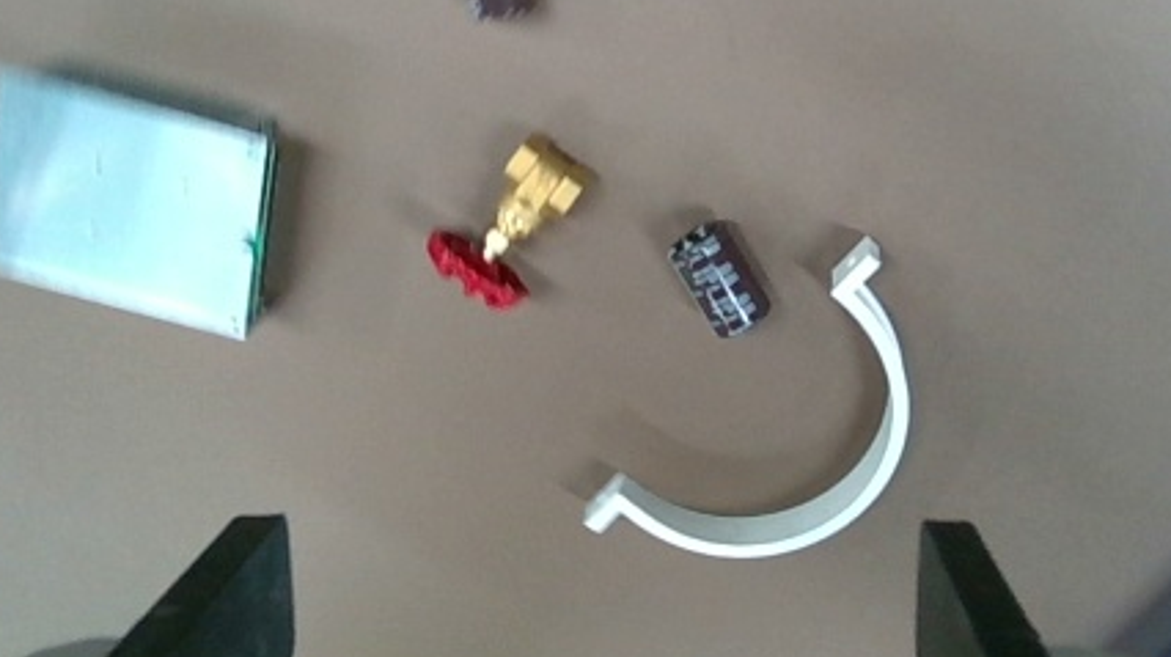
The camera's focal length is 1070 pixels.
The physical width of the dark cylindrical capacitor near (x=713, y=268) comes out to 0.031 meters.
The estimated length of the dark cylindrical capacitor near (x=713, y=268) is 0.052 meters.
